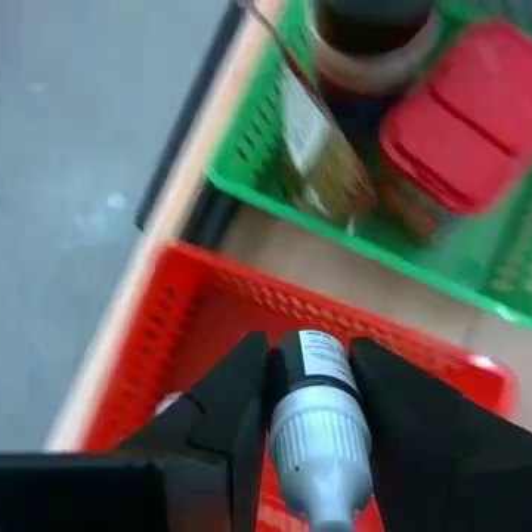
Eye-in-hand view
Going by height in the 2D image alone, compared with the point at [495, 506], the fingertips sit higher.
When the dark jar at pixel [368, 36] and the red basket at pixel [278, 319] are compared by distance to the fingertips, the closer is the dark jar.
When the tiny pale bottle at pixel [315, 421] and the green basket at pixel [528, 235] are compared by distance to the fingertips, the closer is the tiny pale bottle.
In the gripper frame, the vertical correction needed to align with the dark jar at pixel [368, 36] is 0.074 m up.
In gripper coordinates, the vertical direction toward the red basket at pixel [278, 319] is down.
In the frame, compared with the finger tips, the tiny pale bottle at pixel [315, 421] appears lower.
